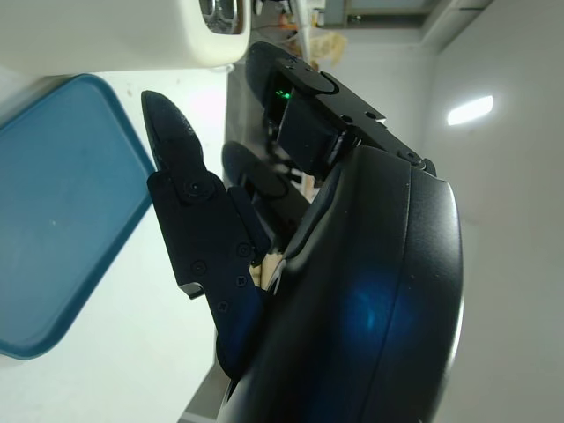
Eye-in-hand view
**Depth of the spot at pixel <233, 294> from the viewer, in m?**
0.07 m

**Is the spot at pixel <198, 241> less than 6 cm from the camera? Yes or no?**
no

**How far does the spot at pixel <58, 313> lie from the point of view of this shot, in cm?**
27 cm

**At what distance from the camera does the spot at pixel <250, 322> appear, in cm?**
7 cm

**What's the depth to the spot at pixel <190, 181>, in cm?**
8 cm

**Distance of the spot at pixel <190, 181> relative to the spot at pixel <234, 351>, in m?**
0.05 m

